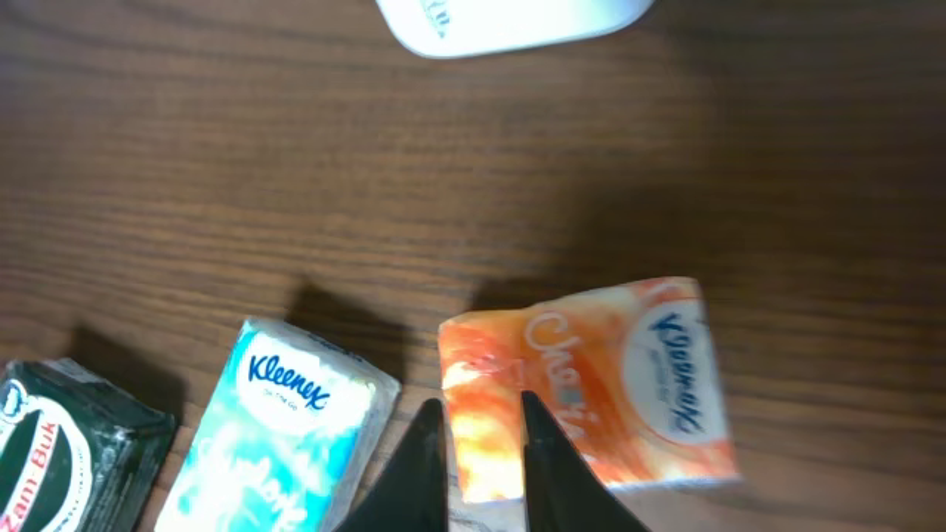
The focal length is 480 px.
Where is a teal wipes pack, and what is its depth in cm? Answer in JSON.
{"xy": [300, 407], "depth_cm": 14.3}
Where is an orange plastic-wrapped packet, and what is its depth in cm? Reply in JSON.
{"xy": [606, 348], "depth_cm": 12.0}
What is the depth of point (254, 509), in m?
0.142
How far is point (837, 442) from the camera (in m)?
0.137
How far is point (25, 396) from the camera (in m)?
0.173
